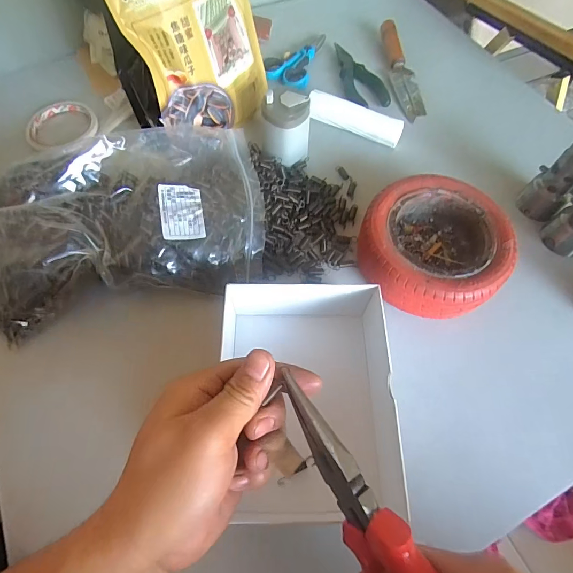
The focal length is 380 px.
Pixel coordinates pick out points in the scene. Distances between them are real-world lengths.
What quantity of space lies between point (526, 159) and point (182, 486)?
0.512 meters

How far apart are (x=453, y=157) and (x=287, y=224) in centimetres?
24.8

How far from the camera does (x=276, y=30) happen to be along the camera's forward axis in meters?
0.596

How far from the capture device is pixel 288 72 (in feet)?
1.771

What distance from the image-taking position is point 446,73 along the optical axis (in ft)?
1.868

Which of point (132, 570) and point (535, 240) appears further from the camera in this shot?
point (535, 240)

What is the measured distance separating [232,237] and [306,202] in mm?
110

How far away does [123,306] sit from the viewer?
15.19 inches

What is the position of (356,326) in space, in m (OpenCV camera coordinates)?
(0.069, 0.040, 0.368)

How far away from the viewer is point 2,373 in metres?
0.355

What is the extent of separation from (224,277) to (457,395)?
9.97 inches

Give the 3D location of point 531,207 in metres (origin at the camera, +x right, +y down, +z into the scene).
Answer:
(0.290, -0.094, 0.444)

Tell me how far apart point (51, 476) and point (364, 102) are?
0.557 metres

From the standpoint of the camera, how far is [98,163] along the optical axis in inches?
14.33

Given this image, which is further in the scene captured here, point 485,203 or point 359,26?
point 359,26

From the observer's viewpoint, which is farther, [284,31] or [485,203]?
[284,31]

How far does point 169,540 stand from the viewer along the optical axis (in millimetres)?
176

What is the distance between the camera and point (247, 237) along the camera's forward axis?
15.02 inches

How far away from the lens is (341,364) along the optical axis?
0.364 metres

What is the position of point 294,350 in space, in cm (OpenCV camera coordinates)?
(0.8, 6.4, 37.5)

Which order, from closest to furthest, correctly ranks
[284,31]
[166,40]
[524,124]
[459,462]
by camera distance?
[459,462] → [166,40] → [524,124] → [284,31]

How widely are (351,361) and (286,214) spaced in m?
0.177

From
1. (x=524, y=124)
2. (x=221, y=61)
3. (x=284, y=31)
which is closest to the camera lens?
(x=221, y=61)
